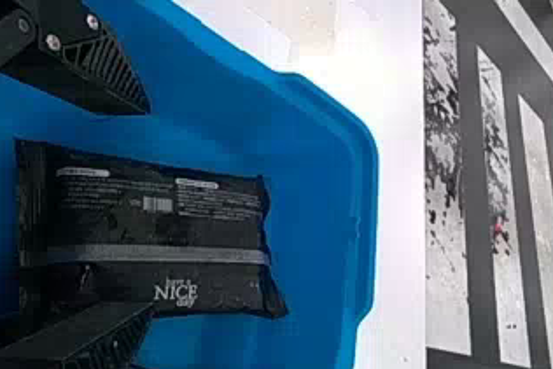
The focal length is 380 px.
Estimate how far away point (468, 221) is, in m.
2.162
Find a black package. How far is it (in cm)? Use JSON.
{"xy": [156, 224], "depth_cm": 17.4}
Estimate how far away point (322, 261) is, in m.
0.229
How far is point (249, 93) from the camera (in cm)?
21.4
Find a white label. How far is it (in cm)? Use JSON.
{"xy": [69, 170], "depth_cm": 15.7}
